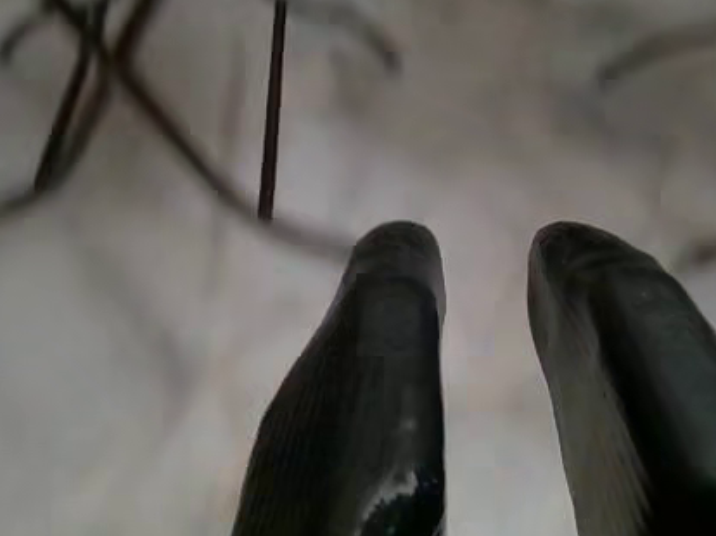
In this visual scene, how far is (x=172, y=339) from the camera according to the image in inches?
33.84

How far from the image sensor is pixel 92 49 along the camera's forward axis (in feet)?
2.063

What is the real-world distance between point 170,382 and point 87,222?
0.261m

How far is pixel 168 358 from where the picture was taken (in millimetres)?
849

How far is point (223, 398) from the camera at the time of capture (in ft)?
2.716

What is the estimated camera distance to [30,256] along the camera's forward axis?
0.907 meters

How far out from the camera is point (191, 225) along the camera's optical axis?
3.082ft

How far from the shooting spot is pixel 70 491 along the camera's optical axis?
2.604ft

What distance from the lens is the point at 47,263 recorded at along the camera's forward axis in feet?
2.966

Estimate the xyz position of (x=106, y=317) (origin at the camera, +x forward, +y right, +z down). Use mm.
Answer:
(871, -310, 60)

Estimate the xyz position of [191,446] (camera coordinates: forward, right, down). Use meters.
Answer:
(0.805, -0.188, 0.200)

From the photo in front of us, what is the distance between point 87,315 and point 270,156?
30.1cm

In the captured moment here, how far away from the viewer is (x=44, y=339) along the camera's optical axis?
0.861 meters

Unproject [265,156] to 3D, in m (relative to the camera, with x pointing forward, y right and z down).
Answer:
(0.837, -0.112, -0.136)

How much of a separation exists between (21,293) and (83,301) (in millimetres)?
81

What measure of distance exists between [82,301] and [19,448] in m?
0.179
